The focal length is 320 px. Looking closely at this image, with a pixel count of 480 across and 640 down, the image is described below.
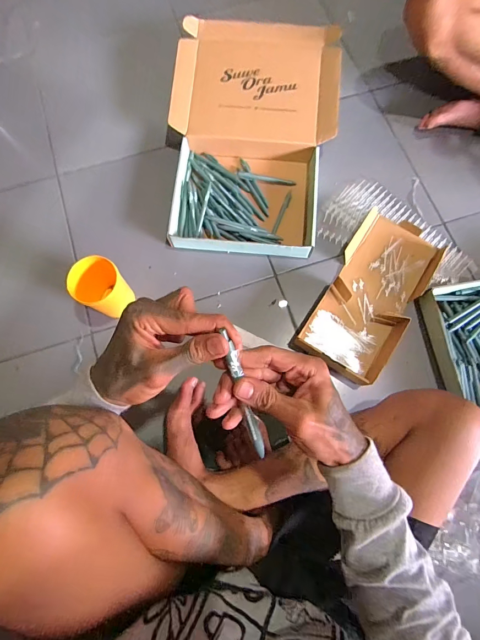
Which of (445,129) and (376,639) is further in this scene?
(445,129)

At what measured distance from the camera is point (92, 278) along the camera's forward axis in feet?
1.850

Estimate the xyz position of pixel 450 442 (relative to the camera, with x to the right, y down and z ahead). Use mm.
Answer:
(301, 175, 452)

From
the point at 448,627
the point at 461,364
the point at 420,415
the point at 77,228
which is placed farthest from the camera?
the point at 77,228

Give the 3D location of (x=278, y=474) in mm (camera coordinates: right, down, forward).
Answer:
(59, 235, 481)

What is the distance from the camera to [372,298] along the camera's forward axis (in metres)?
0.661

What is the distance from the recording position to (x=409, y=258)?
2.218 ft

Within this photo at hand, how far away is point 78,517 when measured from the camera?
0.193m

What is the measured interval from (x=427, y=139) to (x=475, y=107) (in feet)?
0.326

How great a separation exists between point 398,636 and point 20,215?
0.870m

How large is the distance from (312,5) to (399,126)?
1.339 feet

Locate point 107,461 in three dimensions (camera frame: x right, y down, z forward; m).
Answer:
(-0.091, 0.097, 0.216)

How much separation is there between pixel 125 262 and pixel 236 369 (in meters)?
0.507

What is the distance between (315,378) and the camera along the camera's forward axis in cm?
27.9

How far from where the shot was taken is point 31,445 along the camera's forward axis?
18.6 cm

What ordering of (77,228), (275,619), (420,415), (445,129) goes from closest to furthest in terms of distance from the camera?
(275,619)
(420,415)
(77,228)
(445,129)

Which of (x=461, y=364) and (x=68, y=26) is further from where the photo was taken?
(x=68, y=26)

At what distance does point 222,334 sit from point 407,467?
15.45 inches

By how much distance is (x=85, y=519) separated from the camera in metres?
0.197

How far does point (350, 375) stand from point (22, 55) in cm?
110.3

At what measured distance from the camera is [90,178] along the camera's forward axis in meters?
0.714

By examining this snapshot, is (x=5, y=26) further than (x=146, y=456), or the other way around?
(x=5, y=26)

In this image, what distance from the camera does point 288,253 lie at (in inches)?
25.85
